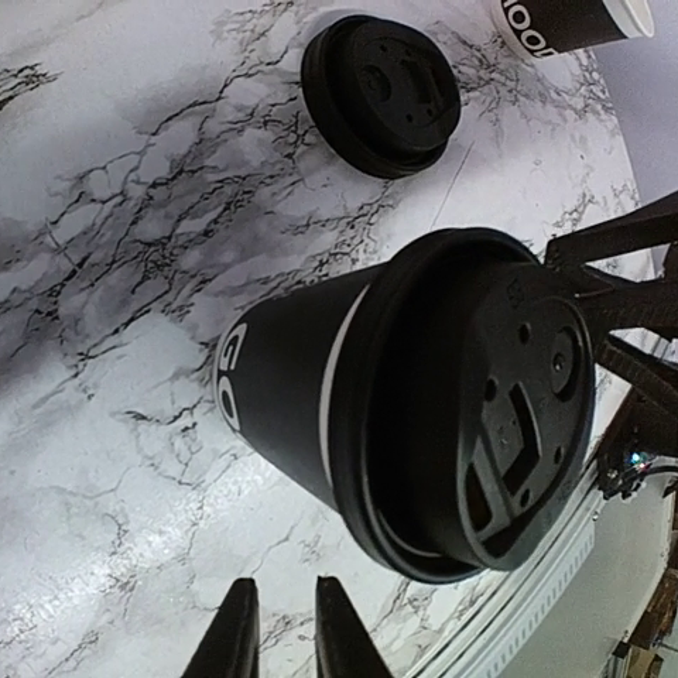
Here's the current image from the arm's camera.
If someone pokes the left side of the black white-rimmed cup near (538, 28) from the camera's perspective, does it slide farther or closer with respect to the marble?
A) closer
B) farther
B
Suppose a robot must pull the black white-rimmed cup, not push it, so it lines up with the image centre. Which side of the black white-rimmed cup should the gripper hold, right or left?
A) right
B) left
B
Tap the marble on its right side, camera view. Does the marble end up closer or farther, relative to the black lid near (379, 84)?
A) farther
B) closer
A
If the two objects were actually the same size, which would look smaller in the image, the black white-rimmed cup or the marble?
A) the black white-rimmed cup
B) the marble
A
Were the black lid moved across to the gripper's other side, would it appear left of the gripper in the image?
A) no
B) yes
B
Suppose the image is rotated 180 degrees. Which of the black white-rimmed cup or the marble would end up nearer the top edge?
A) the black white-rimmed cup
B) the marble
B
